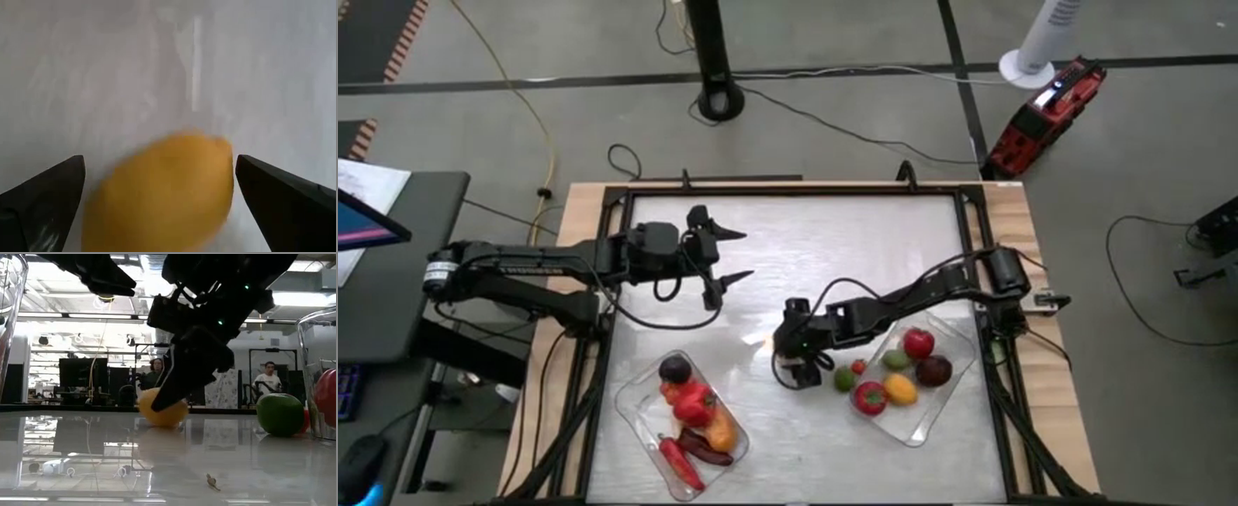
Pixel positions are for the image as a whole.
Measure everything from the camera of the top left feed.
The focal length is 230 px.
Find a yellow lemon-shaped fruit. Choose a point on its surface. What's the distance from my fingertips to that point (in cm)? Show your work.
Where the fingertips would meet: at (163, 166), depth ≈ 10.9 cm
Yellow lemon-shaped fruit: at (157, 189), depth ≈ 10.6 cm
Ahead = object depth − fingertip depth = 10.6 − 10.9 = -0.3 cm
Right of the fingertips ≈ -0.3 cm
Down from the fingertips ≈ 1.0 cm
Straight-line distance = √(ahead² + right² + down²) = √((-0.3)² + (-0.3)² + 1.0²) = 1.1 cm
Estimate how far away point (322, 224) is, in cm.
6.3
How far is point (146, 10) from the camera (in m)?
0.156
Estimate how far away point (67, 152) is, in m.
0.125
